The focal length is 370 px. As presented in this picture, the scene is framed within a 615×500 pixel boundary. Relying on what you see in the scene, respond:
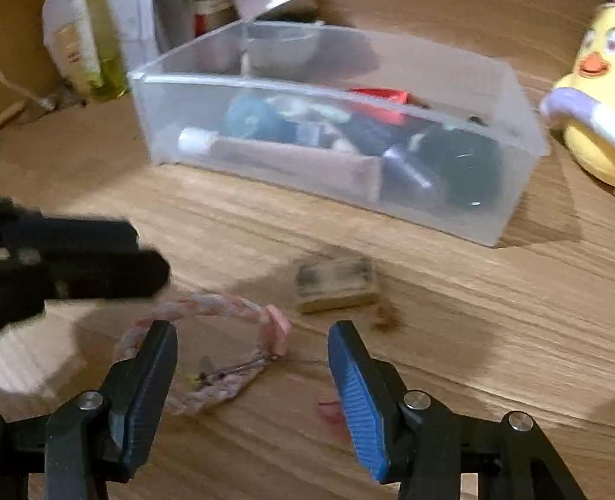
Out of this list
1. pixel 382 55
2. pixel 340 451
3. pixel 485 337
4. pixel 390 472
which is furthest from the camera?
pixel 382 55

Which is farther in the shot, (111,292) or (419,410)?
(111,292)

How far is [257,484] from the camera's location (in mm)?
118

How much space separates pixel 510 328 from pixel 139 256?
176 mm

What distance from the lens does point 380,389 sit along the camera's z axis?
8.5 centimetres

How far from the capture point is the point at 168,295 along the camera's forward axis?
0.179 m

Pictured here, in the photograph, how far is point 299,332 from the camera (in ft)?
0.549

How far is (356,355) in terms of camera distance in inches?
3.92

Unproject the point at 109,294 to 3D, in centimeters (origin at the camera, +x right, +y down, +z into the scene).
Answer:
(-6.3, 1.5, 10.5)

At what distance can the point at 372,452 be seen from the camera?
7.3 centimetres

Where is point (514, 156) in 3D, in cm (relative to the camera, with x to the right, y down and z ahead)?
(10.7, -4.5, 16.0)

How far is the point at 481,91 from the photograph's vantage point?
0.277 meters

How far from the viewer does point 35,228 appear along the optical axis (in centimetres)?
11.3

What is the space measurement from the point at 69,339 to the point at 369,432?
0.156 meters

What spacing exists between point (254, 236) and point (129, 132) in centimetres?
19.6

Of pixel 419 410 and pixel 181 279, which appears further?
pixel 181 279

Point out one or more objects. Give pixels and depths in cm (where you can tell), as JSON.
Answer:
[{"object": "wooden desk", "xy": [523, 351], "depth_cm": 15.9}, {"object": "brown crumb", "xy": [387, 318], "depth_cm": 16.8}, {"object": "clear bin", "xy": [517, 108]}, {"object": "small worn block", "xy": [337, 282], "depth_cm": 17.4}, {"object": "pink braided bracelet", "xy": [197, 309]}]

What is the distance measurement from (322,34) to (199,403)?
30.9 cm
